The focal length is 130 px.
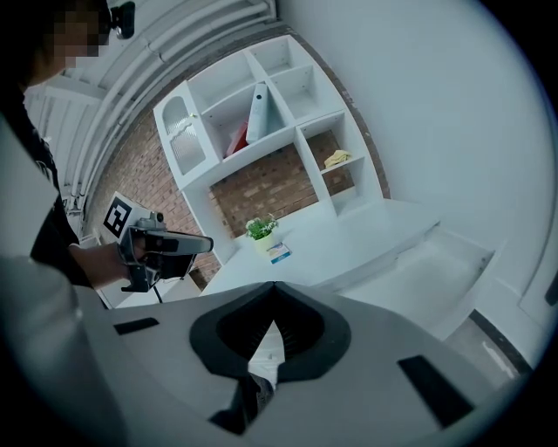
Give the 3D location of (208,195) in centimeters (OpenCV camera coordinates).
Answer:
(-49.3, -17.6, 89.3)

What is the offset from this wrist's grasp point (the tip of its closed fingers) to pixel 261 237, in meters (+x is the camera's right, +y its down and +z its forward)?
(-0.067, 0.039, 0.563)

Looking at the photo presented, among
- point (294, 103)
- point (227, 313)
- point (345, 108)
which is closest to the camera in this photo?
point (227, 313)

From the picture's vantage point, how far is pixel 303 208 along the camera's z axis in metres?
0.94

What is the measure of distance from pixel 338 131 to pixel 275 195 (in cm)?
59.1

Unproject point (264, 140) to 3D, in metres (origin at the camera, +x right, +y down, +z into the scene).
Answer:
(-0.057, -0.385, 0.584)

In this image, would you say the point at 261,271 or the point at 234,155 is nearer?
the point at 261,271

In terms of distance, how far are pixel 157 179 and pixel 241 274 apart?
1215mm

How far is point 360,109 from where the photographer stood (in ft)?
2.31

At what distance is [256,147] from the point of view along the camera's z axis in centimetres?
62.7

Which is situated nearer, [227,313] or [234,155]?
[227,313]

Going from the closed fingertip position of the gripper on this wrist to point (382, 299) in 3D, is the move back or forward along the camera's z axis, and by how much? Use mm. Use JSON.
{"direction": "forward", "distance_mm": 175}

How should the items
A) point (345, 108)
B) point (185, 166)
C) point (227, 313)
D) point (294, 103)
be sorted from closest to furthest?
point (227, 313) → point (345, 108) → point (185, 166) → point (294, 103)

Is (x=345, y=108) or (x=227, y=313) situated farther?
(x=345, y=108)

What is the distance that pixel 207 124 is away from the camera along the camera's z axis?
59.5 cm

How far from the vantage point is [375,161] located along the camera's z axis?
821mm

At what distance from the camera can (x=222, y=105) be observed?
554mm

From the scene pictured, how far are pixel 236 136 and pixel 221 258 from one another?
71.1cm

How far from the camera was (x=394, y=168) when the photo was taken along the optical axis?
0.70 metres

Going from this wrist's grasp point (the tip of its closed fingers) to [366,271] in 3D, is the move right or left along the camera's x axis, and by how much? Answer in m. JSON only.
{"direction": "right", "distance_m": 0.311}

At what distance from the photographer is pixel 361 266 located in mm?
304

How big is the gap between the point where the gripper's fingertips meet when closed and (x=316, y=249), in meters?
0.41

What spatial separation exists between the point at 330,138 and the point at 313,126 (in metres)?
0.31

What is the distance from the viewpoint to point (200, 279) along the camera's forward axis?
1179 mm

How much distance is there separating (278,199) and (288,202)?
7.4 centimetres

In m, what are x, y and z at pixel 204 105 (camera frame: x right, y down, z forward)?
(-0.435, -0.695, 0.585)

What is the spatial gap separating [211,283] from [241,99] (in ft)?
3.28
